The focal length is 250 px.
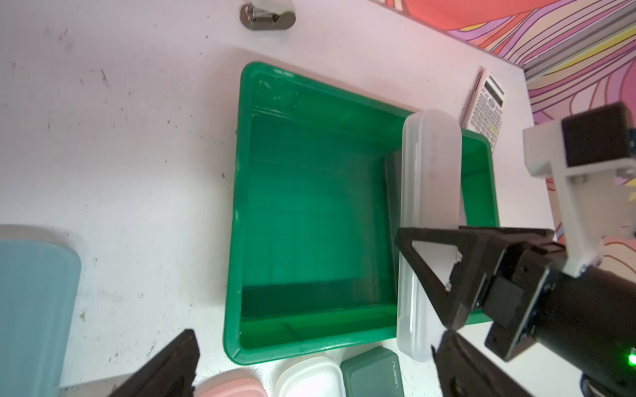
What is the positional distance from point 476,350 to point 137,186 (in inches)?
10.72

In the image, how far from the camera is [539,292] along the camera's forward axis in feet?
0.45

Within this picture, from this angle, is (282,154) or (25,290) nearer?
(25,290)

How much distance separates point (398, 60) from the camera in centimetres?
42.4

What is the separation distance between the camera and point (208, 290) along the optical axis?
24.1 cm

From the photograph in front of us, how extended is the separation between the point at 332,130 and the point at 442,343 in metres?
0.28

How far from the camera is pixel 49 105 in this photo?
0.699 feet

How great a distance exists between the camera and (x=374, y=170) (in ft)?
1.16

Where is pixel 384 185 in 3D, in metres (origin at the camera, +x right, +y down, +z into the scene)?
(0.095, -0.017, 0.356)

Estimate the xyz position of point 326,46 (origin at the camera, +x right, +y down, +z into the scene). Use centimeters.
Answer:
(1.1, -20.4, 36.0)

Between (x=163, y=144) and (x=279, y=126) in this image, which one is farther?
(x=279, y=126)

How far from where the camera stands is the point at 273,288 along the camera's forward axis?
10.49 inches

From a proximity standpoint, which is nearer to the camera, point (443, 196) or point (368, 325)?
point (443, 196)

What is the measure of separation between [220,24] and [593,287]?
0.40 m

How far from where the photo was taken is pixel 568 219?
15.1 centimetres

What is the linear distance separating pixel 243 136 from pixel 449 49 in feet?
1.58

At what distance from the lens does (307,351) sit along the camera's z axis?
0.697 ft

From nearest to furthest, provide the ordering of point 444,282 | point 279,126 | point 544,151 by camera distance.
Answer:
point 544,151, point 444,282, point 279,126

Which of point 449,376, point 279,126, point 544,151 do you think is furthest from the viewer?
point 279,126

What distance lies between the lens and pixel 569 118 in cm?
15.8

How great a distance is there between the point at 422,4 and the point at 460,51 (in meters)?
0.12

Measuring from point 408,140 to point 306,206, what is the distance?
0.436ft

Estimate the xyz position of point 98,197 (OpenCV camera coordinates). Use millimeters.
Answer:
(-193, 0, 216)
